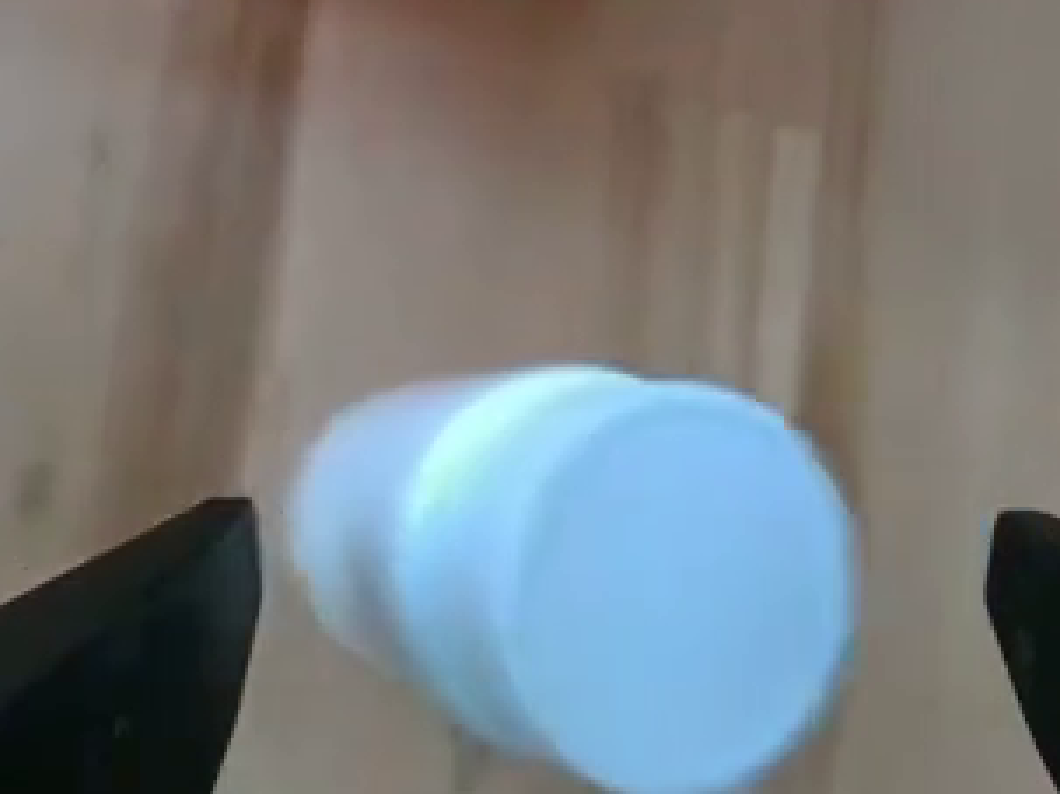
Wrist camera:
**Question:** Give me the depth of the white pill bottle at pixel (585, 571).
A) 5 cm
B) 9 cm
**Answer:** B

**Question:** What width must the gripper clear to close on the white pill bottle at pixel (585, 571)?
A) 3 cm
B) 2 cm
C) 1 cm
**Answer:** A

